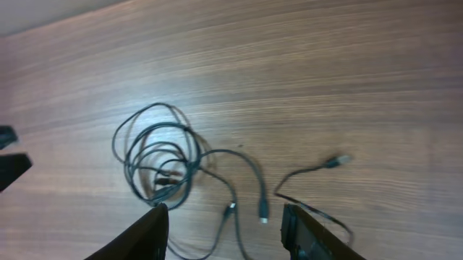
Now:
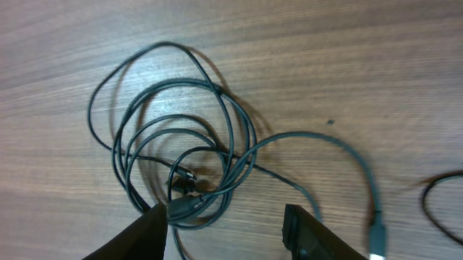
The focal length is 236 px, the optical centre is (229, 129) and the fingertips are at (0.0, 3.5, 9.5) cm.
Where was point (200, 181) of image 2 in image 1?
[173, 180]
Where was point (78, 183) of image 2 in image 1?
[100, 185]
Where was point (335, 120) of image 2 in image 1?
[242, 144]
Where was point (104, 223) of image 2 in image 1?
[114, 211]
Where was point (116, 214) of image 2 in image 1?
[123, 205]
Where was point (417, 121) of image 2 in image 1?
[280, 145]
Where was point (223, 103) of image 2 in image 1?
[186, 135]
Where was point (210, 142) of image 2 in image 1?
[179, 157]
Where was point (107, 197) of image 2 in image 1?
[117, 193]
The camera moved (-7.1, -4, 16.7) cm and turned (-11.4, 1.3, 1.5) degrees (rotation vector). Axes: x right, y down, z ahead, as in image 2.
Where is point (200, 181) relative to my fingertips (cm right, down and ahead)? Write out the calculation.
Same point in image 1: (173, 180)
Lens distortion: small
Without the rotation = (173, 180) rotated by (11.4, -1.3, -1.5) degrees = (169, 134)
Shift in y = 134 - 181 = -47 px
Pixels from centre = 134 - 129 = 5 px
Depth = (focal length * move down - pixels from centre * move ahead) / shift = (236 * (-4) - 5 * 16.7) / (-47) = (-944 - 83.5) / (-47) = -1027.5 / (-47) = 21.9 cm
Right of the camera = (x - centre x) * depth / focal length = (200 - 229) * 21.9 / 236 = -2.7 cm
Down from the camera = (y - centre y) * depth / focal length = (181 - 129) * 21.9 / 236 = 4.8 cm
From the fingertips = (right, down, depth) - fingertips = (-2.7, 4.8, 21.9) - (0.0, 3.5, 9.5) = (-2.7, 1.3, 12.4) cm
If I closed now, would that point be between the fingertips? no
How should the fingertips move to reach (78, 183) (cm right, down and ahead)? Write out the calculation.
Same point in image 1: (100, 185)
Lens distortion: small
Without the rotation = (100, 185) rotated by (11.4, -1.3, -1.5) degrees = (98, 141)
Shift in y = 141 - 183 = -42 px
Pixels from centre = 141 - 129 = 12 px
Depth = (focal length * move down - pixels from centre * move ahead) / shift = (236 * (-4) - 12 * 16.7) / (-42) = (-944 - 200.4) / (-42) = -1144.4 / (-42) = 27.2 cm
Right of the camera: about -17.6 cm
Down from the camera: about 6.3 cm
From the fingertips = (right, down, depth) - fingertips = (-17.6, 6.3, 27.2) - (0.0, 3.5, 9.5) = (-17.6, 2.8, 17.7) cm
If I closed now, would that point be between the fingertips? no
